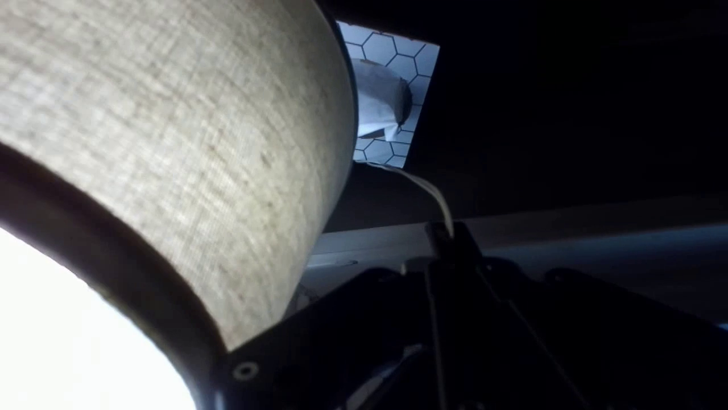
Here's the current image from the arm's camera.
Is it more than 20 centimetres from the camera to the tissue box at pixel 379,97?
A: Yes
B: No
A
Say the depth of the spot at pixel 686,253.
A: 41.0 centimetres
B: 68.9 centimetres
A
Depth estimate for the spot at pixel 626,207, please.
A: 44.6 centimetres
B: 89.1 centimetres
A
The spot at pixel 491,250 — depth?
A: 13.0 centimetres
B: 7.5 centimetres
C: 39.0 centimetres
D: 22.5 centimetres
C
